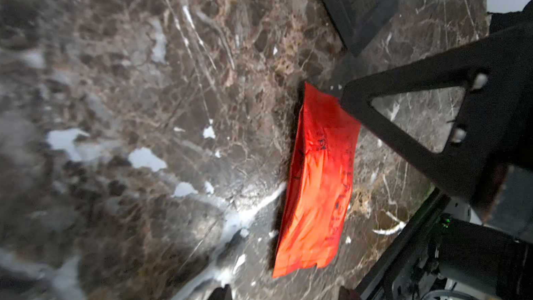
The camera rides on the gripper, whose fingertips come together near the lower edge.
<question>What distance along the pointing axis separates the jaws from the red sachet at 320,181?</question>
<answer>0.056 metres</answer>
<question>How much left-right adjustment before the fingers are lined up with the red sachet at 320,181?</question>
<answer>right: 0.017 metres</answer>
<question>What vertical offset, in the gripper frame, lies between the red sachet at 320,181 and the gripper's approach axis?</question>
<answer>up: 0.021 metres</answer>
